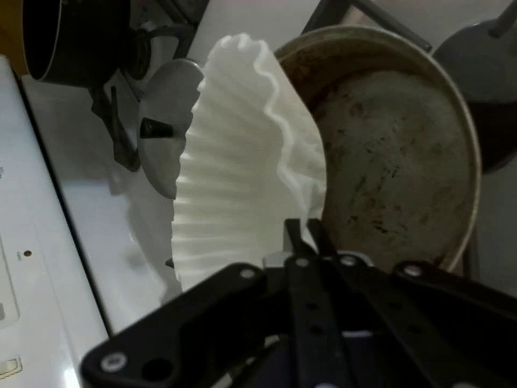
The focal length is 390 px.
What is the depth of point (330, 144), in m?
0.279
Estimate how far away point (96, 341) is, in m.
0.390
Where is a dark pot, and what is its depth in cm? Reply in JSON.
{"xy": [82, 43], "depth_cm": 46.3}
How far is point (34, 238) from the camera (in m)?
0.441
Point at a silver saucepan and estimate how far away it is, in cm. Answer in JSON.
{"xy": [404, 161], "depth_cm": 23.9}
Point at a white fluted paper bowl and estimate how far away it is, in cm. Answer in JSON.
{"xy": [232, 178], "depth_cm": 21.9}
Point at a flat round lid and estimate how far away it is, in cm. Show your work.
Pixel: (170, 113)
Edge pixels: (149, 183), (179, 58)
Size in the image = sqrt((179 - 149)**2 + (183 - 58)**2) = 129 px
True size ~ 14.8 cm
Distance = focal length * true size / size in the image = 390 * 14.8 / 129 = 44.7 cm
